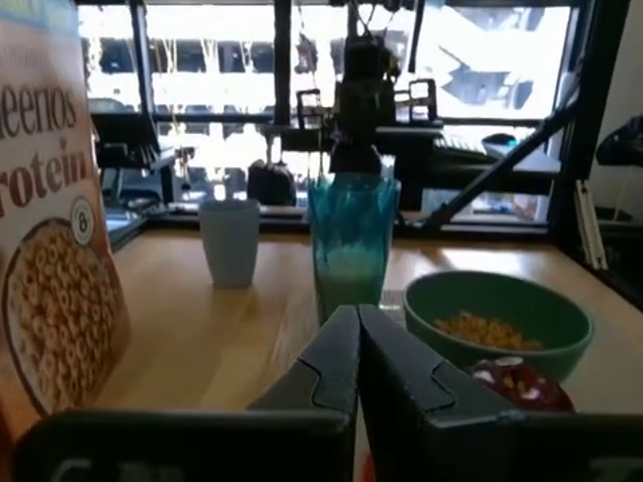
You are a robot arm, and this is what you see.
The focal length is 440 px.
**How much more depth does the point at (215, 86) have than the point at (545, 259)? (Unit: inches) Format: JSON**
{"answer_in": 101.3}

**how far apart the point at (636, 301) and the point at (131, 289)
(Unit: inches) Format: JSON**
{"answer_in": 25.0}

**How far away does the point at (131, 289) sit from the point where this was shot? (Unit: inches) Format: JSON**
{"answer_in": 21.5}

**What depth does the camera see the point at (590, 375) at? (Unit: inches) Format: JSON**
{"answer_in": 15.7}

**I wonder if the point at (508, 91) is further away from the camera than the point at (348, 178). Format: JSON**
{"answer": true}

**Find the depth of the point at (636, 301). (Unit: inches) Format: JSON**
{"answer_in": 21.3}

